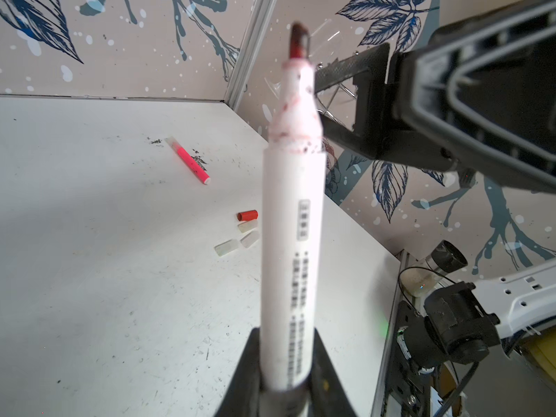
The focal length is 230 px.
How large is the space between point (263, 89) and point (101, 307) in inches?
27.49

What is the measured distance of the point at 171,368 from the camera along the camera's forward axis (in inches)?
9.95

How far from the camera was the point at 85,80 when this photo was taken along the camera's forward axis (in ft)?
1.60

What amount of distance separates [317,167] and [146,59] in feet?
2.21

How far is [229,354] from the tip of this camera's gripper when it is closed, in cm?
23.1

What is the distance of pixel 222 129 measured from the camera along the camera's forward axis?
649 mm

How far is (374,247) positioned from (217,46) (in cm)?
68.2

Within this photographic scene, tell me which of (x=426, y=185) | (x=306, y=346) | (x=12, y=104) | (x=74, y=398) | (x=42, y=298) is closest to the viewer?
(x=306, y=346)

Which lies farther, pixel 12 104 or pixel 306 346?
pixel 12 104

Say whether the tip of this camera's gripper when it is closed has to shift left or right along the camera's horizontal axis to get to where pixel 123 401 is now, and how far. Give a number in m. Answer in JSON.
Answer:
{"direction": "left", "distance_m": 0.142}

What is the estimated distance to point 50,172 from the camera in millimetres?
334

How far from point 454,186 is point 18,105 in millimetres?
872

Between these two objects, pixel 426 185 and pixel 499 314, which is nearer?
pixel 499 314

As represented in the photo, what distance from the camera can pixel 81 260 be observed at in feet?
0.92

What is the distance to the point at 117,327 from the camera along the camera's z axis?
255 millimetres

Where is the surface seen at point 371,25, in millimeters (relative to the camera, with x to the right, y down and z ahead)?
(224, -405, 544)

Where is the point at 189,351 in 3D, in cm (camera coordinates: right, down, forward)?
(-10.0, 15.1, 27.0)

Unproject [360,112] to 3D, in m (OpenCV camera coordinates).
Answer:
(0.054, -0.059, 0.152)

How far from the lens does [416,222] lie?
2.086 ft

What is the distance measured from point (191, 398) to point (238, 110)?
31.03 inches

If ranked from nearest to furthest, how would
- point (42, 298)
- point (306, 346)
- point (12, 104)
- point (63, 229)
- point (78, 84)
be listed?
1. point (306, 346)
2. point (42, 298)
3. point (63, 229)
4. point (12, 104)
5. point (78, 84)

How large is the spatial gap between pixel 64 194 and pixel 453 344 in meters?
0.57

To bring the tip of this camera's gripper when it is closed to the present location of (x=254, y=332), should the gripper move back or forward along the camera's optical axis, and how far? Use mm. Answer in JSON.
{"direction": "back", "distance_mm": 22}

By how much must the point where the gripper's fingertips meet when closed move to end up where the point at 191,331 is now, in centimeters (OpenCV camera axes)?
(-10.3, 8.8, 18.9)

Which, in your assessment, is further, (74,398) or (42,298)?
(42,298)

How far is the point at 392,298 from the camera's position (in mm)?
506

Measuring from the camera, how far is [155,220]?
36.0cm
